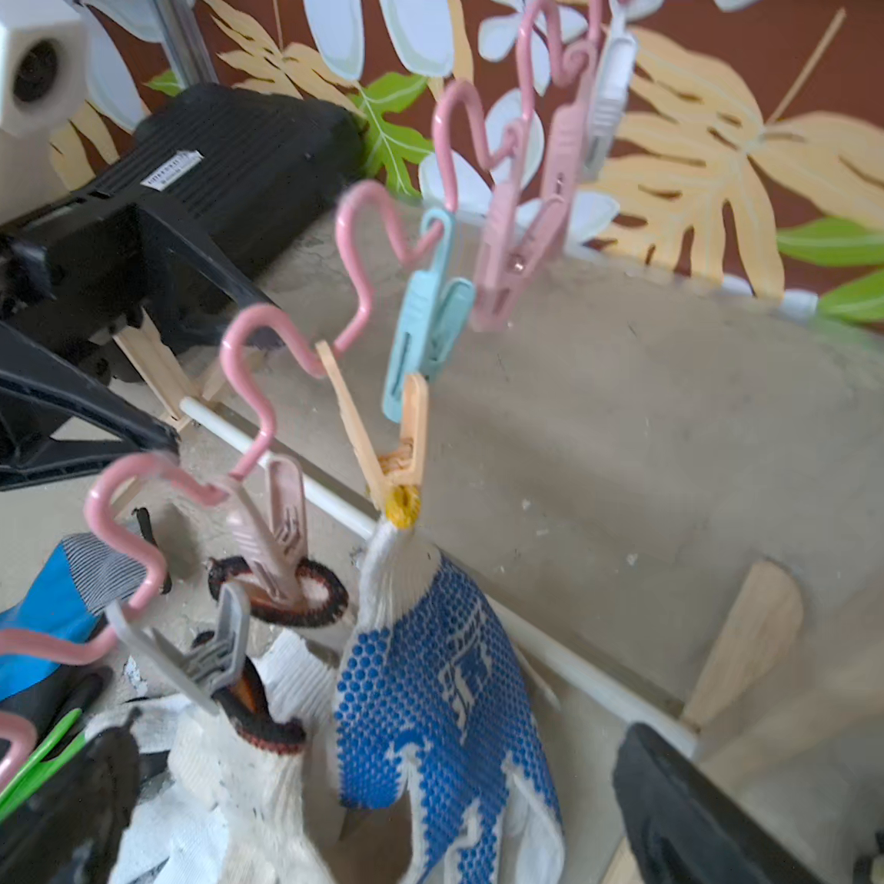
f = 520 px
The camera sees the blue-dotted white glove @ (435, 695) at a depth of 189 millimetres.
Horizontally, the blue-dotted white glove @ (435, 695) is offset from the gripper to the right.
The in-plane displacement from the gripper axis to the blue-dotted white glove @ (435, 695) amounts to 23 millimetres to the right and 68 millimetres down.
